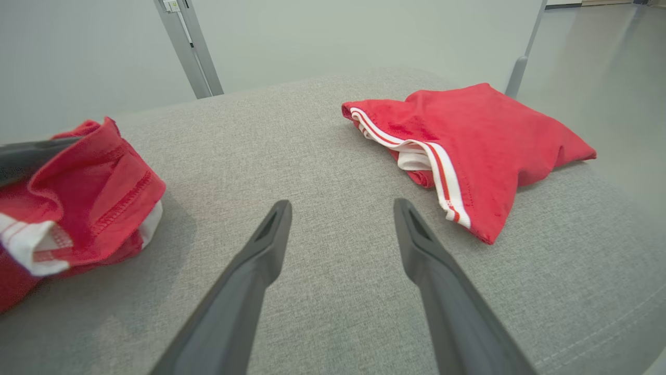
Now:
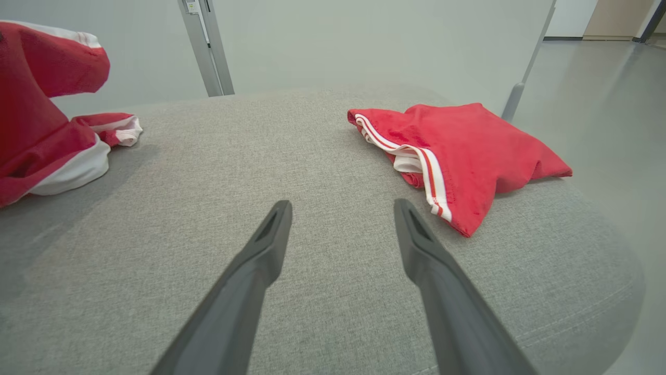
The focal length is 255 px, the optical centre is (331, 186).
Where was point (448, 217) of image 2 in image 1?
[467, 224]
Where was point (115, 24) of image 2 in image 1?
[91, 31]
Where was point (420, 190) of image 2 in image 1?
[430, 191]
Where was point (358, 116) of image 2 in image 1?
[353, 110]
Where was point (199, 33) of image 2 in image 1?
[179, 32]
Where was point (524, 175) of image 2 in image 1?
[547, 164]
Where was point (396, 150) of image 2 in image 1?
[400, 146]
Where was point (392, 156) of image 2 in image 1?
[395, 153]
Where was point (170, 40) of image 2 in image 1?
[150, 42]
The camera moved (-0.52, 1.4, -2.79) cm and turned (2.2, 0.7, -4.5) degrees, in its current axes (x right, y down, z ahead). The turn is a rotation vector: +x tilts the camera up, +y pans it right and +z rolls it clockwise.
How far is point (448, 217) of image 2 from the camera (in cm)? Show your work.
Match in image 1: (467, 224)
Lens distortion: small
With the camera's turn undone = (467, 224) rotated by (-2.2, -0.7, 4.5) degrees = (460, 244)
Parallax in y = 244 - 217 = 27 px
Pixels from centre = 244 - 186 = 58 px
Depth = (focal length * move down - pixels from centre * move ahead) / parallax = (255 * 1.4 - 58 * (-2.79)) / 27 = (357 - (-161.82)) / 27 = 518.82 / 27 = 19.2 cm
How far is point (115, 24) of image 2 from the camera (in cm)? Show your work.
Match in image 1: (91, 31)
Lens distortion: too large to triangulate
Estimated depth ≈ 54.2 cm
